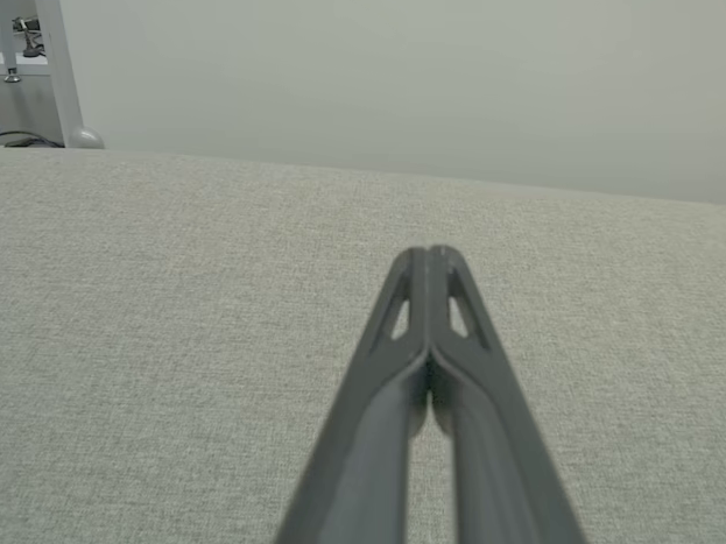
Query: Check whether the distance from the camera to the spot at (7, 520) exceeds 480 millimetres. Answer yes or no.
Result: No.
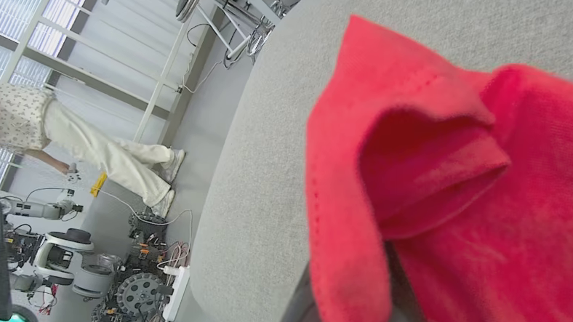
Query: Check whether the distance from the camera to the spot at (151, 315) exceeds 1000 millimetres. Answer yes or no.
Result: Yes.
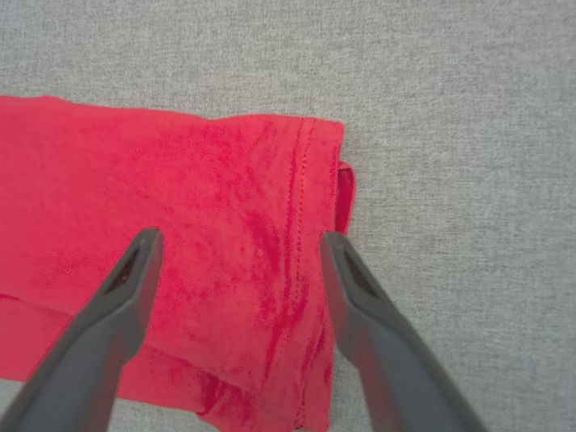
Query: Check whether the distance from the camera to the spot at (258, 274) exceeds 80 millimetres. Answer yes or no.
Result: Yes.
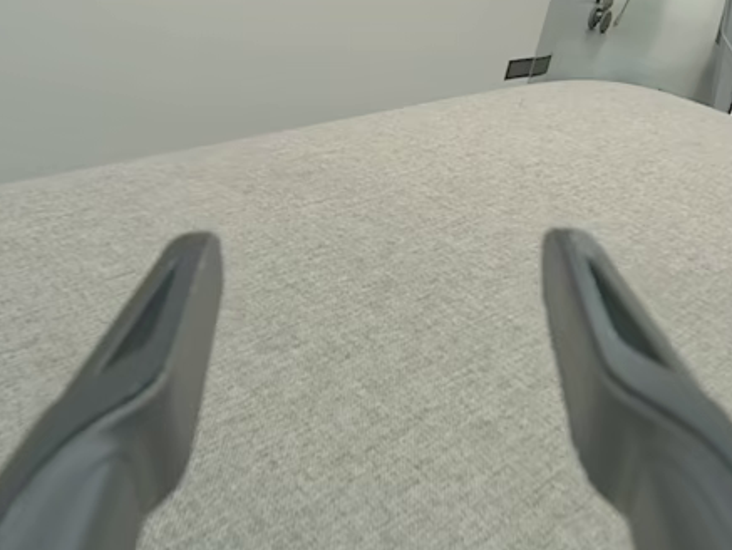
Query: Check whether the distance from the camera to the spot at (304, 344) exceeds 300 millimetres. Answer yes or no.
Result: No.
